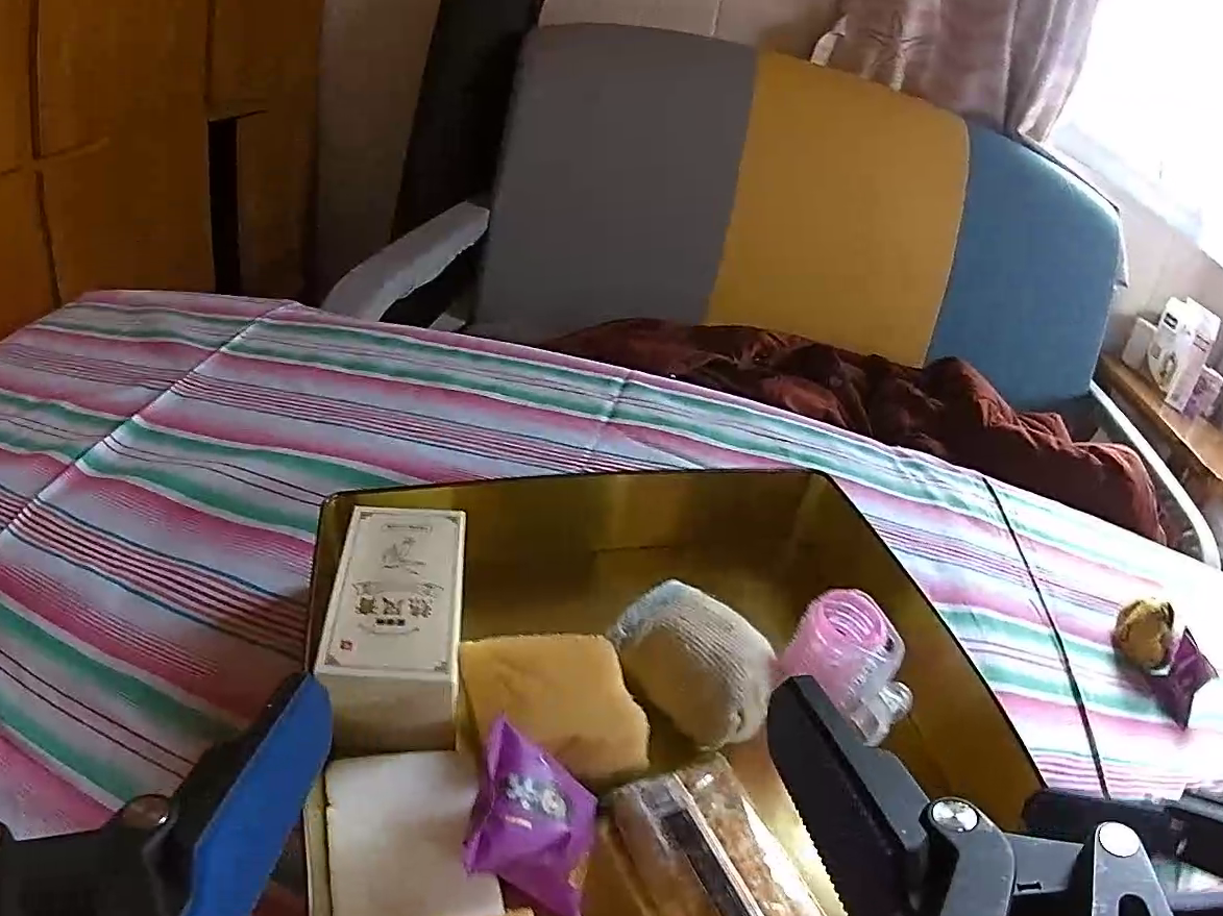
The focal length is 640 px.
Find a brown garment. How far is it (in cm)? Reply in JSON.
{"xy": [942, 407], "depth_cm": 75.3}
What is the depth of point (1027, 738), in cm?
27.0
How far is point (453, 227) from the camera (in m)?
0.877
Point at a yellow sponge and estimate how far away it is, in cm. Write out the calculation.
Location: (559, 689)
Opposite edges: (471, 711), (642, 711)
Size in pixels = 642 - 471 = 171 px
Real size ≈ 6.5 cm
Distance from the camera = focal length * real size / size in pixels = 640 * 6.5 / 171 = 24.3 cm
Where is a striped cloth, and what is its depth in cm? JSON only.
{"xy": [43, 586], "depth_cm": 27.5}
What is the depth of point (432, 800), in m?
0.210
